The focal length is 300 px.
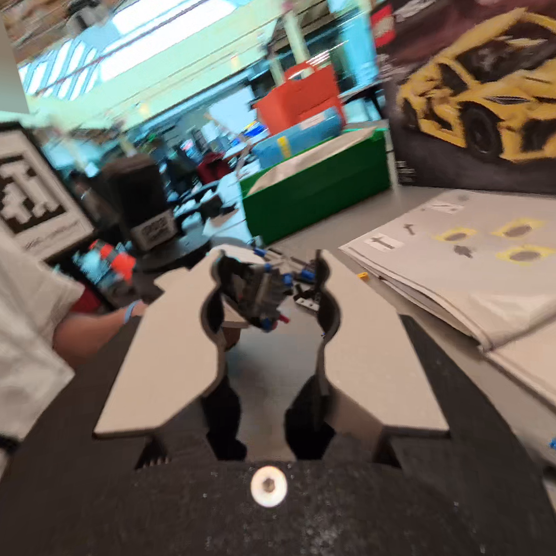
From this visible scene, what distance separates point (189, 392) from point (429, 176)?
0.525m

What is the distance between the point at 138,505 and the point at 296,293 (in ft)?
1.139

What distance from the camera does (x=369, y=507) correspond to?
0.153 feet

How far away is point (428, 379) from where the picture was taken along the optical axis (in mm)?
72

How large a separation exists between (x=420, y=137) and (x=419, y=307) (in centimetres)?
31.0

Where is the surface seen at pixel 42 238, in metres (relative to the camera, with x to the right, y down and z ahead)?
(-0.534, -0.088, 0.668)

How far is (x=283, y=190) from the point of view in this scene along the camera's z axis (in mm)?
523

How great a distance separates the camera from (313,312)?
1.113 feet

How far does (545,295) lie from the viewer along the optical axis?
8.71 inches

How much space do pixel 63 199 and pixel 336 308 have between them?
2.834ft

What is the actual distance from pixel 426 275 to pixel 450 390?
249 millimetres

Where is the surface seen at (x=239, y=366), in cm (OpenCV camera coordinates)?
(-4.1, 9.5, 31.4)

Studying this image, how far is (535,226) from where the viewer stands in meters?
0.299

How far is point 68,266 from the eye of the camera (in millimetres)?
733

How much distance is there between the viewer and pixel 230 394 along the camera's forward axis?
279 millimetres

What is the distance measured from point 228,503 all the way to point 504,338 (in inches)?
9.24

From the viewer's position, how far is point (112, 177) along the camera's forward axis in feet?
0.747

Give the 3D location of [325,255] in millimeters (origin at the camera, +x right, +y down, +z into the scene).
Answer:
(20, -9, 126)
